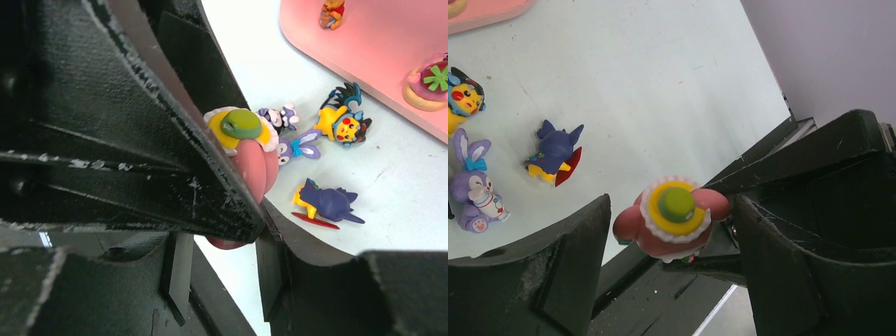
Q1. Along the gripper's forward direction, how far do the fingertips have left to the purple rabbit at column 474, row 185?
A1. 6.3 cm

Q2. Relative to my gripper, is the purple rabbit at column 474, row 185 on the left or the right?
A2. left

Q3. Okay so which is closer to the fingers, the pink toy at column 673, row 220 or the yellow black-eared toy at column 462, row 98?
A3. the pink toy

